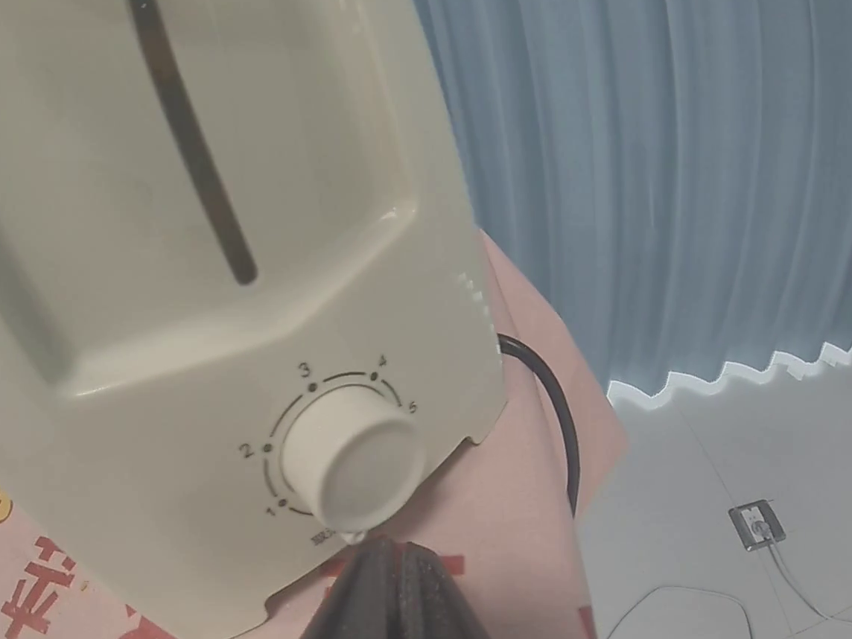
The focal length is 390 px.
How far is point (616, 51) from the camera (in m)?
0.601
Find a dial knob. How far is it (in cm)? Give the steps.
Location: (362, 477)
Opposite edges: (304, 507), (399, 406)
Span in pixels = sqrt((399 - 304)^2 + (507 - 406)^2) = 139 px
Real span: about 2.7 cm
Depth = focal length * real span / span in pixels = 390 * 2.7 / 139 = 7.6 cm
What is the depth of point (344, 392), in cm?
7.7
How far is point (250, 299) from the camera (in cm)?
6.8
